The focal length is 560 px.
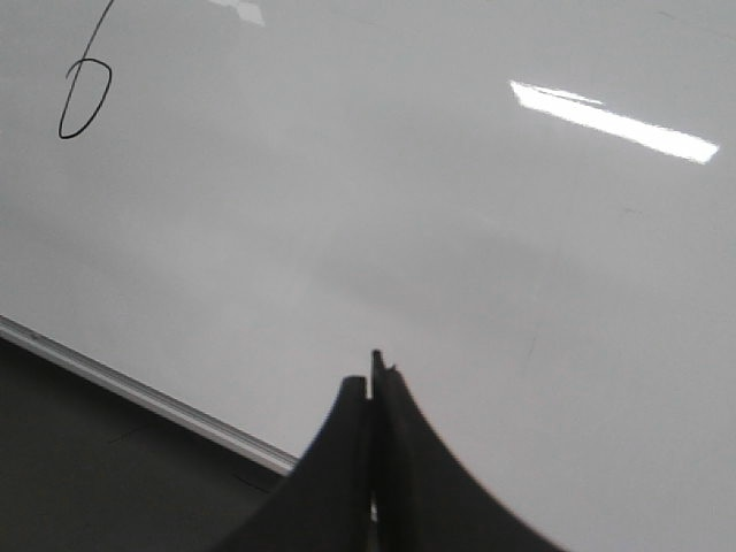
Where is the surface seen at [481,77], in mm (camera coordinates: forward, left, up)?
(322, -66, 105)

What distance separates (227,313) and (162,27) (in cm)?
19.5

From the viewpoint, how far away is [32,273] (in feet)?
1.467

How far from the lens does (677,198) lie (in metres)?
0.306

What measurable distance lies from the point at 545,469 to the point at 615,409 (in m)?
0.057

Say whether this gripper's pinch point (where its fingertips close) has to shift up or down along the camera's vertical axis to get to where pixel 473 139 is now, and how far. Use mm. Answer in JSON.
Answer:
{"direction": "up", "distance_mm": 103}

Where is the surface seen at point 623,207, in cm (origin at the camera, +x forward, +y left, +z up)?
(31.4, -14.3, 3.0)

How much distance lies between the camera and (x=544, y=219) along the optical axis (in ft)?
1.071

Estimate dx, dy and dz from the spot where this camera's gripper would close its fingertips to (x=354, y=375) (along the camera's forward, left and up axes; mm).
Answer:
(263, 9, -44)

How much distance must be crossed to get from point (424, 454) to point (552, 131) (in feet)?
0.896

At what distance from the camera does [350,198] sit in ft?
1.176

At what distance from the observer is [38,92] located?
0.411 m

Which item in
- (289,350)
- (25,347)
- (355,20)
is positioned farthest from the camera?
(25,347)

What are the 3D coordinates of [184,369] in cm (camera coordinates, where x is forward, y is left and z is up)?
(42.4, 13.4, -8.0)

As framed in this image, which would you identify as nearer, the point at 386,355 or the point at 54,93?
the point at 386,355

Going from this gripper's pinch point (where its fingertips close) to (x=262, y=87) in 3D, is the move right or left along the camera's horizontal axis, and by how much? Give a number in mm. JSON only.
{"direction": "left", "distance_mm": 68}

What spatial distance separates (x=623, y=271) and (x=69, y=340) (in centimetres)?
40.6

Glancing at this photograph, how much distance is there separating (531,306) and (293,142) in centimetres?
18.0

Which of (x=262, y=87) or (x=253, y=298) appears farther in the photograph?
(x=253, y=298)

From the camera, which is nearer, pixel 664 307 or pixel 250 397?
pixel 664 307

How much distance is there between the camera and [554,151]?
31.8cm

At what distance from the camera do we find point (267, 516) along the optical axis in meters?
0.068

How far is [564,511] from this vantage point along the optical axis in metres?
0.352

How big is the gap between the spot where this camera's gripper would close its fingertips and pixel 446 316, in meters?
0.242

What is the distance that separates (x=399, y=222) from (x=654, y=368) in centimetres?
16.8

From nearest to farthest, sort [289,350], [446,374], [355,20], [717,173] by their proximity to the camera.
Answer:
[717,173] → [355,20] → [446,374] → [289,350]

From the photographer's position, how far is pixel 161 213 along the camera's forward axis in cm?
40.2
